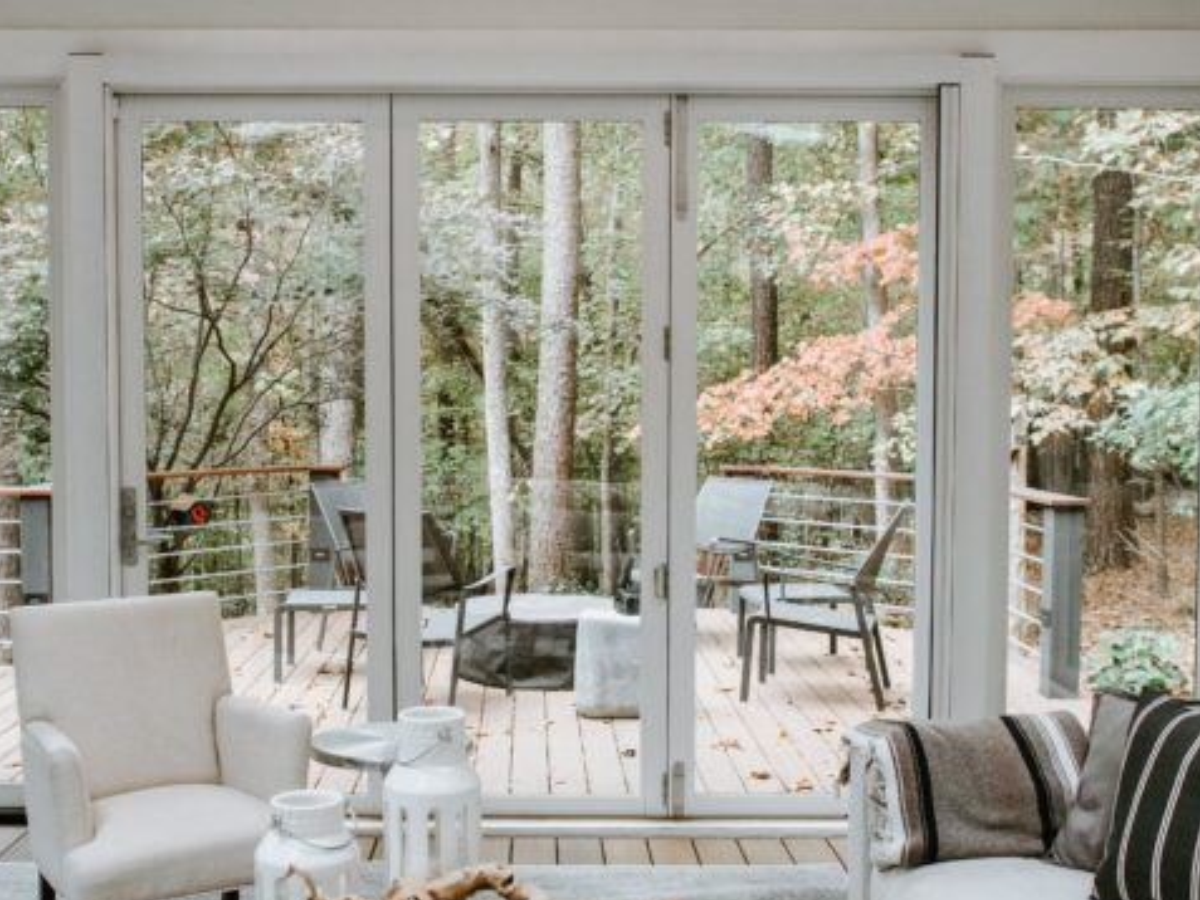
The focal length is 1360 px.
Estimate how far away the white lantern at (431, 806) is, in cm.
235.5
